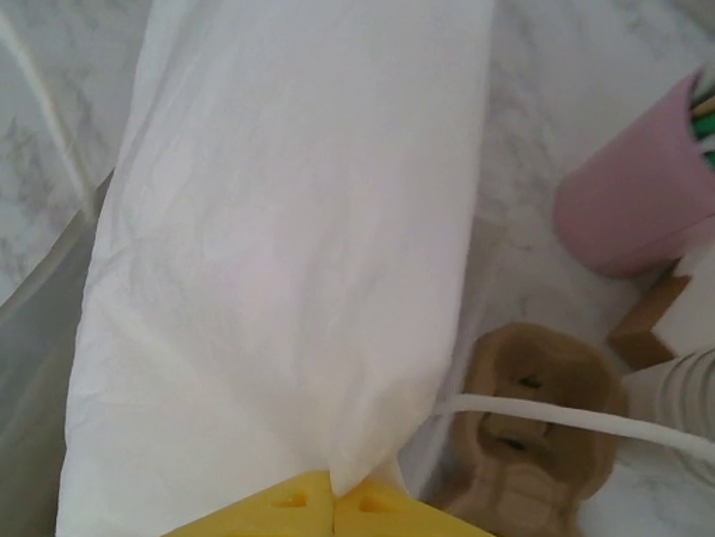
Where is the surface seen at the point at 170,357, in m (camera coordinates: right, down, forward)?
(-0.041, 0.020, 0.119)

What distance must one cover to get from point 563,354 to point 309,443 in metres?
0.31

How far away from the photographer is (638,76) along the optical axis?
54.2 centimetres

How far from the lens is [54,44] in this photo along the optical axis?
46.2 centimetres

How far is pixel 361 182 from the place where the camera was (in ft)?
0.42

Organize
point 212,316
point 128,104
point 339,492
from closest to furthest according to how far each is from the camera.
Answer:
1. point 339,492
2. point 212,316
3. point 128,104

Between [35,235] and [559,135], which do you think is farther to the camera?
[559,135]

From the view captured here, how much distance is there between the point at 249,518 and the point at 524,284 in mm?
421

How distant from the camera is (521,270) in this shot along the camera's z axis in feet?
1.53

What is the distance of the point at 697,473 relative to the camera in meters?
0.32

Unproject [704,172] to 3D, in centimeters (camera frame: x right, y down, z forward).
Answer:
(20.2, -5.6, 33.4)

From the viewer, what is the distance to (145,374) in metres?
0.12

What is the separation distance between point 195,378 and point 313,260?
36mm

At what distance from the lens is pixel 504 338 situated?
0.37 m

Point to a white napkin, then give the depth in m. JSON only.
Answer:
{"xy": [288, 228], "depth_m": 0.125}

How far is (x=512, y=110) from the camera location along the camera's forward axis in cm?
51.1

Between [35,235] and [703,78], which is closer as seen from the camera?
[703,78]

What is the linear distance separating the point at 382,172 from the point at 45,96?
427 millimetres
